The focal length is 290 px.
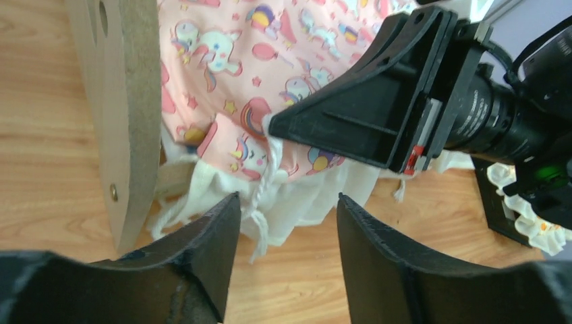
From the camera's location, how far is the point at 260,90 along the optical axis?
0.693 feet

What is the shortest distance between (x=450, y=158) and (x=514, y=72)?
0.281 meters

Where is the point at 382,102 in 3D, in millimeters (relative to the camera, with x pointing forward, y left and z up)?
(185, -58, 40)

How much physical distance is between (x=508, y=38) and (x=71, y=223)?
1.042 meters

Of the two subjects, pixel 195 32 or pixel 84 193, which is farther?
pixel 84 193

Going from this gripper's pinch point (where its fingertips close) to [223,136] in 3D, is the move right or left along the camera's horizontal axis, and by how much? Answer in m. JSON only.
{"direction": "left", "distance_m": 0.044}

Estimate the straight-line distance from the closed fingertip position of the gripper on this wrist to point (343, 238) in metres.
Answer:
0.037

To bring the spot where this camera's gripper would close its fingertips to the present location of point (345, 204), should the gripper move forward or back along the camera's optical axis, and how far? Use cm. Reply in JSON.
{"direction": "back", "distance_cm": 2.5}

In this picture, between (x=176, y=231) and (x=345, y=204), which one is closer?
(x=176, y=231)

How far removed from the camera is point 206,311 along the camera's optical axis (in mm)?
86

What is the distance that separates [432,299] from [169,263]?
0.053 metres

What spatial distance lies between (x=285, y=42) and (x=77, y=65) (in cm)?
22.9

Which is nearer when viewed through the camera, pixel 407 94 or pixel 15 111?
pixel 407 94

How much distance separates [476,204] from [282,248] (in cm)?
47.9

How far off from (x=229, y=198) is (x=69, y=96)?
0.262 meters

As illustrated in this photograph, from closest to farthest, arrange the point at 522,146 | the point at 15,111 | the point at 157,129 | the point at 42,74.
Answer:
the point at 157,129
the point at 522,146
the point at 15,111
the point at 42,74

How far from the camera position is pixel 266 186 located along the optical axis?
0.667 feet

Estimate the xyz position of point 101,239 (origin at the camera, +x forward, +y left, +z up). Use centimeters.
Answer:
(25.1, 16.5, -6.5)

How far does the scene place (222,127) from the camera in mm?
196

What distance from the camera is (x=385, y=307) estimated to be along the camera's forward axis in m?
0.073

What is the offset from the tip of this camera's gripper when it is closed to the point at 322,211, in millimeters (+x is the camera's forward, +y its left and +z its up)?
(156, -34, -31)

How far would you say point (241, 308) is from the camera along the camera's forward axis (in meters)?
0.287

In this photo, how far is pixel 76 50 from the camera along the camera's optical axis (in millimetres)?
300

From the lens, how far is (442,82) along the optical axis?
0.177 metres

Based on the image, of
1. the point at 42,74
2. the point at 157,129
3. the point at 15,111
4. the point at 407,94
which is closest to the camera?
the point at 157,129

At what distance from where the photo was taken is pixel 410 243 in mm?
86

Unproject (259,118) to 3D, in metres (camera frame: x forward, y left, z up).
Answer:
(0.203, 0.022, 0.032)
